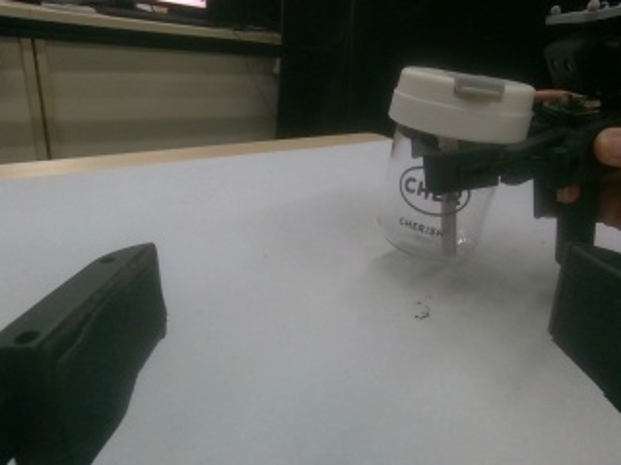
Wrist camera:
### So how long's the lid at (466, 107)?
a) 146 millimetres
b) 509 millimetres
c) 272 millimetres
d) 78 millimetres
d

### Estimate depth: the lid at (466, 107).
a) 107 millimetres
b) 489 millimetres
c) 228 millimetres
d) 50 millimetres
c

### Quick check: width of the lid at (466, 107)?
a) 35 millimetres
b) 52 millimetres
a

